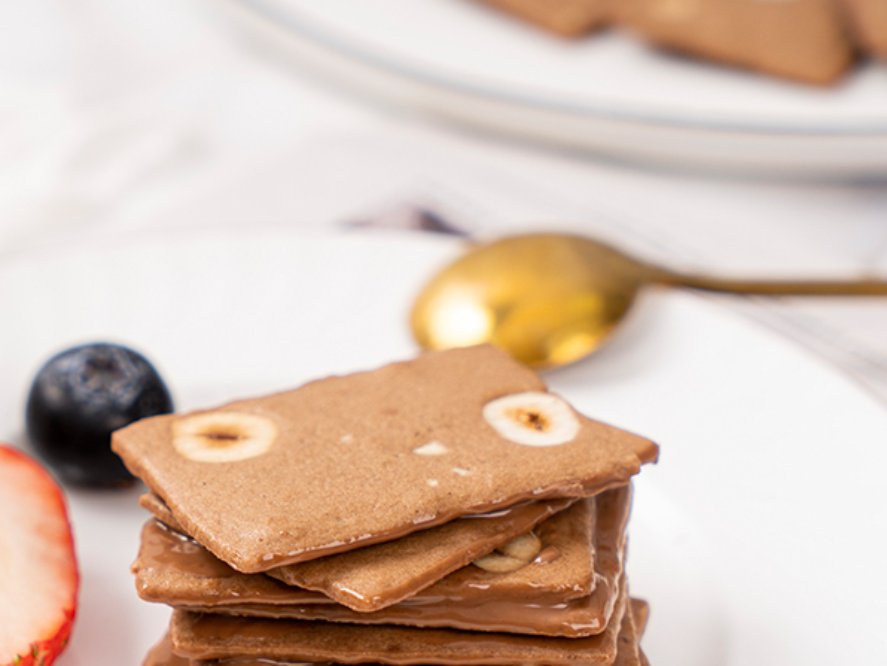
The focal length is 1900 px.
**Find the depth of pixel column 375, row 441. Measure in cm. No need to be exact. Don't use digits.**
Twenty-one centimetres

**The rectangular chocolate biscuit at column 372, row 458 closer than the blueberry? (Y/N)**
Y

**what is distance of the stack of chocolate biscuits at column 399, row 583 to the camera
Measure in cm. No need to be exact. Don't use digits.**
Nineteen centimetres

**Measure the straight-line distance from the hazelnut slice on biscuit at column 223, row 437 to the blueberry at column 91, row 410. Measure in cm. No need to be exact. Don't use digits.**
Four centimetres

**What's the z-distance of the hazelnut slice on biscuit at column 223, row 437 from the camera in cm? No need to be exact. Don't use digits.**
Twenty-one centimetres

**i need the depth for pixel column 131, row 373
Measure in cm. No need to be exact. Don't use digits.**
Twenty-five centimetres

**Pick the farther one: pixel column 438, row 489 or pixel column 261, row 276.**
Pixel column 261, row 276

